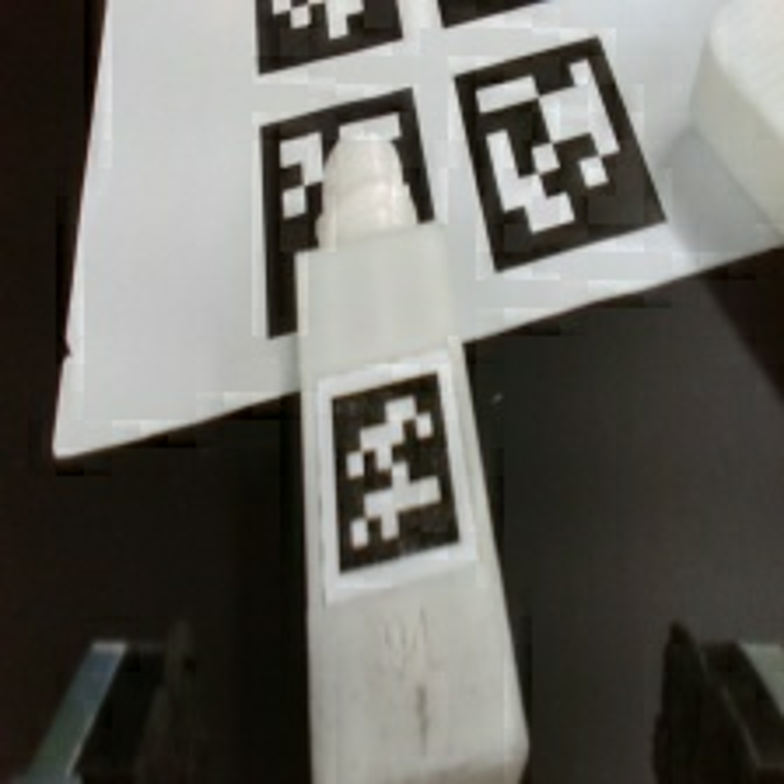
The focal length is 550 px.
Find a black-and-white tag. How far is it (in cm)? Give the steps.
Location: (558, 166)
Endpoints: (478, 174), (632, 127)
Size in the image = sqrt((632 - 478)^2 + (174 - 127)^2) = 161 px
Actual size: about 4.7 cm
Distance from the camera = focal length * actual size / size in the image = 550 * 4.7 / 161 = 16.1 cm
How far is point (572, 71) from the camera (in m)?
0.174
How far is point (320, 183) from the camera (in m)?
0.161
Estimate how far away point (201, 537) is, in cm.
12.5
